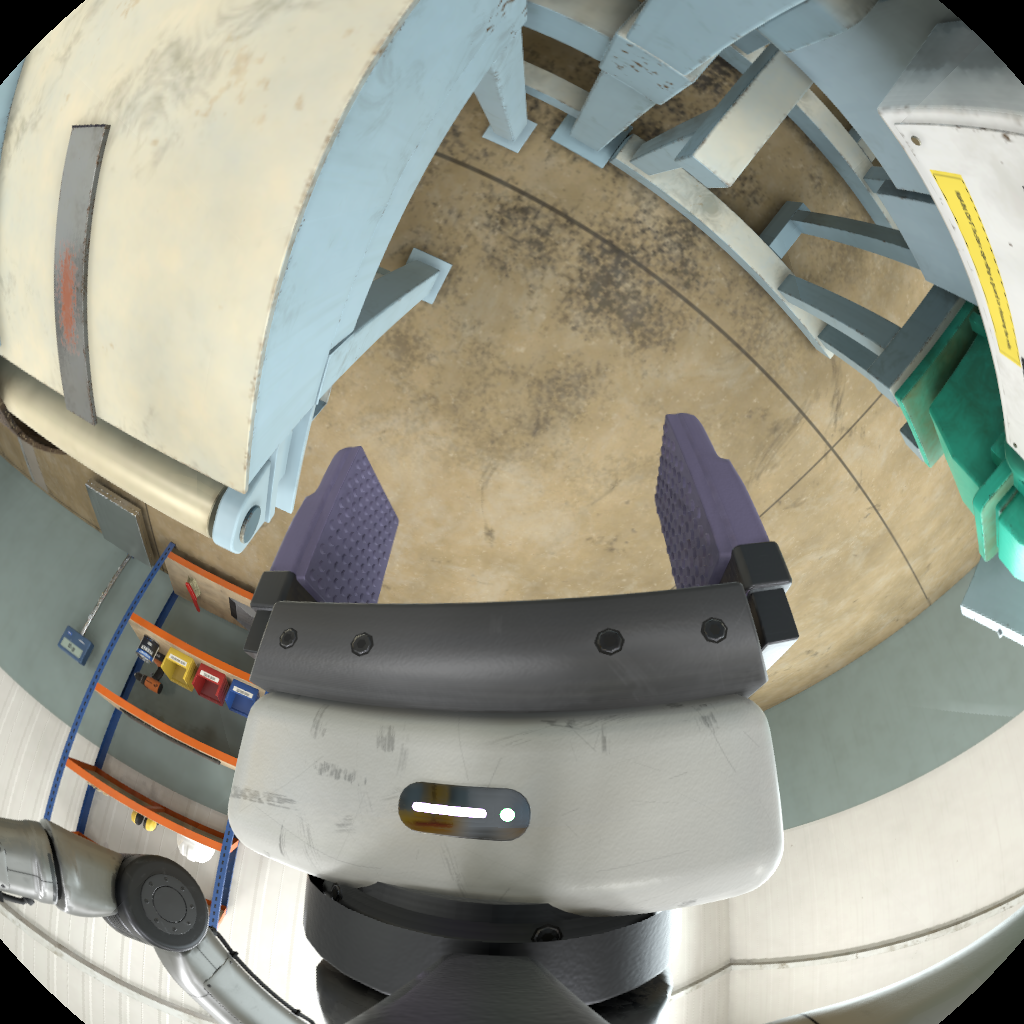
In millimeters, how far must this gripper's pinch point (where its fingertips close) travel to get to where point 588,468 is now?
1171

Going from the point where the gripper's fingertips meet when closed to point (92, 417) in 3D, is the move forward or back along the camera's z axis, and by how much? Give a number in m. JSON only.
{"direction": "forward", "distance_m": 0.114}

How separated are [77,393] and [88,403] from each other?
2.2cm

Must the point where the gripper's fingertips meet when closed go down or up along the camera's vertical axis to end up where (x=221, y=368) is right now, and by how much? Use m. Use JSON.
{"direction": "up", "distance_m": 0.094}

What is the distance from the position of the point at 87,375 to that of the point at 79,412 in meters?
0.064

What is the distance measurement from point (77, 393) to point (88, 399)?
0.074 feet

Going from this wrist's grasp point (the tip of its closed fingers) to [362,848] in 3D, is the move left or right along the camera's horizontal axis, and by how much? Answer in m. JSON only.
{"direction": "left", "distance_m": 0.023}

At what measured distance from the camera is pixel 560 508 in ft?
4.556

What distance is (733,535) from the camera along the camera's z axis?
7.7cm

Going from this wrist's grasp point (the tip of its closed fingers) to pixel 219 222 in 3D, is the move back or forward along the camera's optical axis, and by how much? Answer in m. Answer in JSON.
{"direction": "forward", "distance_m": 0.029}

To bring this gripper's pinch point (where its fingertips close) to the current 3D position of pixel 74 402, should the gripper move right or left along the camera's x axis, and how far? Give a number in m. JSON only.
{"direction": "left", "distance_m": 0.465}

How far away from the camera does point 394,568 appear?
1660 millimetres

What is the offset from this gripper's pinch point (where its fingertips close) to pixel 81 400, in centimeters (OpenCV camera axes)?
(-44.5, -10.2, 9.9)

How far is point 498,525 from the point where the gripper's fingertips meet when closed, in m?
1.329

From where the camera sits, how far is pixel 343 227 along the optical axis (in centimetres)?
23.8

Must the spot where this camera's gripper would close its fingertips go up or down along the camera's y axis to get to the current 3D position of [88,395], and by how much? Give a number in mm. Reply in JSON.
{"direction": "up", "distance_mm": 103}

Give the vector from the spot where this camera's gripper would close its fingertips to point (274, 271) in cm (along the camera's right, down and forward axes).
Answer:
(-14.9, -13.7, 5.8)

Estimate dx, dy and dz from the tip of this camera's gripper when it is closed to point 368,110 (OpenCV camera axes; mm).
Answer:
(-88, -232, 14)

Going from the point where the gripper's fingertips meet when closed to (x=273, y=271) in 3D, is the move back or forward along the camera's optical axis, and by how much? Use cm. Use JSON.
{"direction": "forward", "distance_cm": 5.8}

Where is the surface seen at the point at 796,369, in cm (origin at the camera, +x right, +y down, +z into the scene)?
(87.1, -43.6, 96.2)
